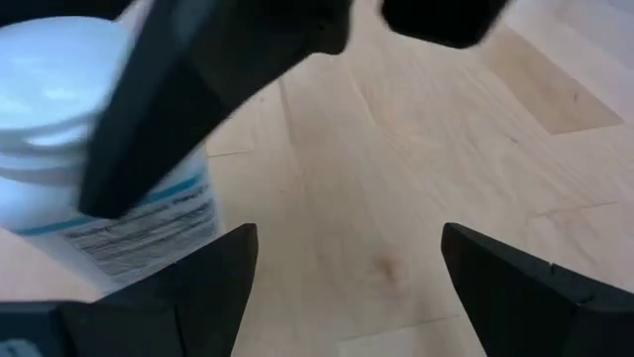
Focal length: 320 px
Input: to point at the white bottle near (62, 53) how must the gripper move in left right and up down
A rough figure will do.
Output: Left: 8 centimeters, up: 6 centimeters.
